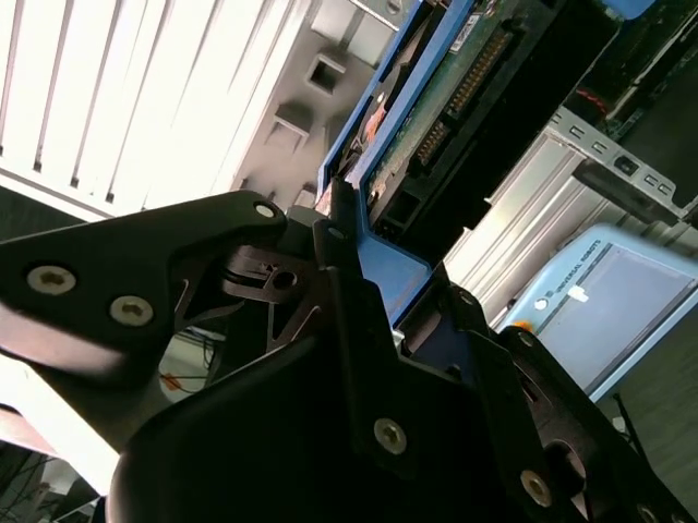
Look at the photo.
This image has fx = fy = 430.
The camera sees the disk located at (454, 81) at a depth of 4.9 inches.
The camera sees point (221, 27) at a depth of 16.1 inches.
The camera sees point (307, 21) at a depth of 16.1 inches.
